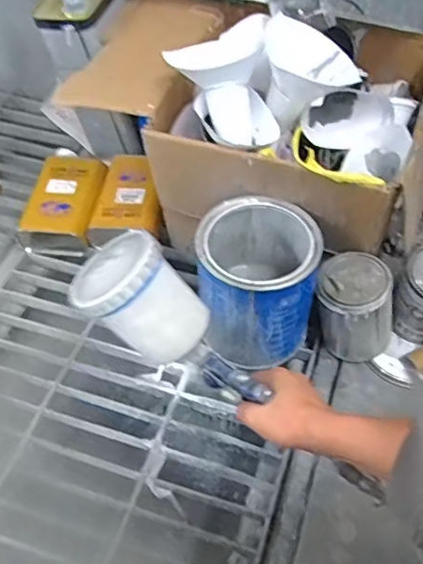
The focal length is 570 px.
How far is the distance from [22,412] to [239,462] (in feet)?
1.048

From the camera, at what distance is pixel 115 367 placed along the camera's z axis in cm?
90.0

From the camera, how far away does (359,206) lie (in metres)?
0.746

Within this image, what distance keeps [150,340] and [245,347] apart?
26.4cm

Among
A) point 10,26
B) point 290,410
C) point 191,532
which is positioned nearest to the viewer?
point 290,410

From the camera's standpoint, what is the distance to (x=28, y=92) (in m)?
1.340

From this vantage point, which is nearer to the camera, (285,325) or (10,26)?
(285,325)

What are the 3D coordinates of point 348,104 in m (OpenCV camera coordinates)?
(0.196, -0.255, 0.802)

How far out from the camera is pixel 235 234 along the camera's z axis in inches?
34.10

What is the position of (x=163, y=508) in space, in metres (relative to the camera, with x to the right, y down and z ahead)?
(-0.061, 0.297, 0.756)

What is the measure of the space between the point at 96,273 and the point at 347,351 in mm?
443

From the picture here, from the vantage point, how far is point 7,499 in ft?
2.526

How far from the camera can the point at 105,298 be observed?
538 millimetres

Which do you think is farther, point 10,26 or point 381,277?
point 10,26

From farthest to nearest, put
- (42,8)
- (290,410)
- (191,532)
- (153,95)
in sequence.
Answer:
(42,8) > (153,95) > (191,532) > (290,410)

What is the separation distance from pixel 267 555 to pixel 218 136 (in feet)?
1.850

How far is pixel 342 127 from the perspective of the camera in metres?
0.814

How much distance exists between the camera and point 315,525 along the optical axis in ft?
2.414

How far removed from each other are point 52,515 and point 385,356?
1.707 feet

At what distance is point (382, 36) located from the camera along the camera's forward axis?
0.887 m

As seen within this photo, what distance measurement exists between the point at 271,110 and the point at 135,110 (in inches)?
7.53

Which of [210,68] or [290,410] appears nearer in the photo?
[290,410]

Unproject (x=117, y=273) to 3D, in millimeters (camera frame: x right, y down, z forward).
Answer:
(-88, -8, 549)
